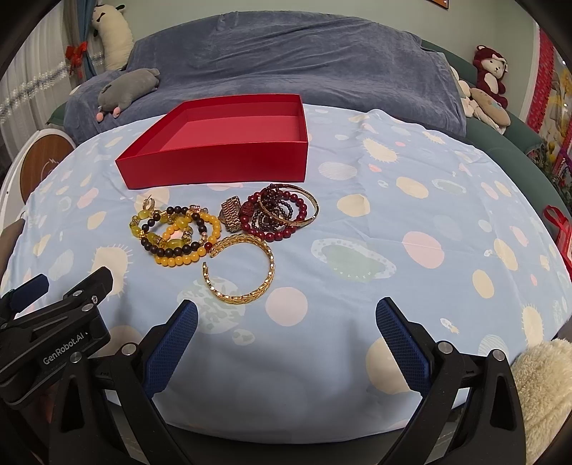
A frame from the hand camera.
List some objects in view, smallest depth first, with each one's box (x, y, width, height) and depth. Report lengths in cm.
- gold bangle: [203, 234, 72, 70]; 18.5 cm
- dark red bead bracelet: [239, 185, 68, 57]; 19.6 cm
- red box: [116, 94, 192, 95]; 32.2 cm

